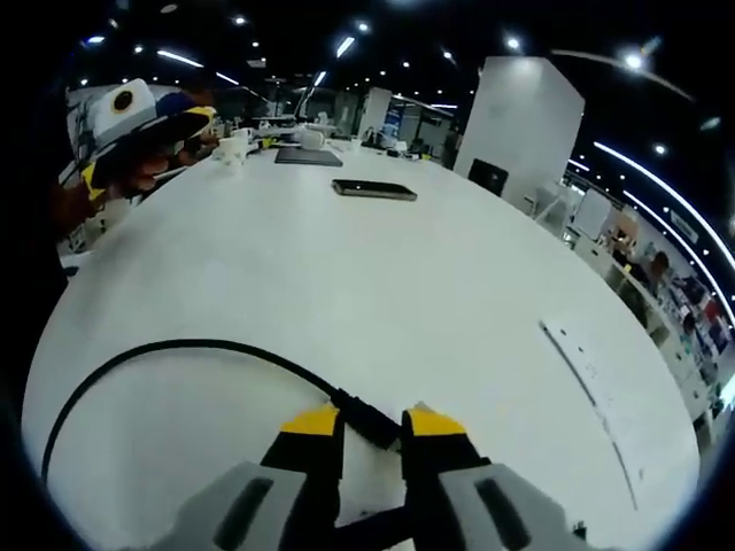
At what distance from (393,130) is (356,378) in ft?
21.770

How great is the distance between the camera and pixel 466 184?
92.4 centimetres

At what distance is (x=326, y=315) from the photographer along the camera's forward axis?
7.15 inches

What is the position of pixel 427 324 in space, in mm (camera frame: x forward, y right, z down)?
(197, 48, 27)

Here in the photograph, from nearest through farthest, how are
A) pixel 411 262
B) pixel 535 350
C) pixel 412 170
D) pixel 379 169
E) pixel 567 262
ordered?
pixel 535 350
pixel 411 262
pixel 567 262
pixel 379 169
pixel 412 170

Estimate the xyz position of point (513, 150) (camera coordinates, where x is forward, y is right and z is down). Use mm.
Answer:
(1903, 1518, -1497)

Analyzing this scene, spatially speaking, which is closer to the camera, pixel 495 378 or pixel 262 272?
pixel 495 378

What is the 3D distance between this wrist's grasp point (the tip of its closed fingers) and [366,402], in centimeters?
1.8

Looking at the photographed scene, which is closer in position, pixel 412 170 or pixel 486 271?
pixel 486 271

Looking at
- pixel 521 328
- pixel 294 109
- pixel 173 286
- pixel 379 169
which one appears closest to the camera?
pixel 173 286

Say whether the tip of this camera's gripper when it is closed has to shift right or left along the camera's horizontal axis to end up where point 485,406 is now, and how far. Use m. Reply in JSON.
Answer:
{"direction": "right", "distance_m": 0.069}

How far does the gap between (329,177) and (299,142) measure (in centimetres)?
61.5

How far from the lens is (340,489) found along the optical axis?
9.0 centimetres

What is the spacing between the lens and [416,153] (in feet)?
3.681

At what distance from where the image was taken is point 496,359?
7.07 inches

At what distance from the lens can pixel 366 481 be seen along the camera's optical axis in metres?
0.096

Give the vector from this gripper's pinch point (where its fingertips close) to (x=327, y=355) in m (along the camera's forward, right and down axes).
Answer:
(0.026, -0.039, -0.014)

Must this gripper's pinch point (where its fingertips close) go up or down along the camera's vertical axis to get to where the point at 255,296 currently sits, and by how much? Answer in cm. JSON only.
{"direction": "up", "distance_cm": 5.2}

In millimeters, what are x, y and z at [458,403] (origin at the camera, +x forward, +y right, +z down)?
(143, 59, 75)

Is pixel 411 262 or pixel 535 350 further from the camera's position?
pixel 411 262

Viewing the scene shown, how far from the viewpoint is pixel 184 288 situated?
0.539ft

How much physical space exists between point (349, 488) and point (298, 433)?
0.161 feet

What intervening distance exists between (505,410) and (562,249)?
0.682 metres

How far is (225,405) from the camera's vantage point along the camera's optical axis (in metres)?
0.109

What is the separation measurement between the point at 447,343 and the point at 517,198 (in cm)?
272.4

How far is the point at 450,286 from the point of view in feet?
0.816

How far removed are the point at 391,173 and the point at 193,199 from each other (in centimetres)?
54.2
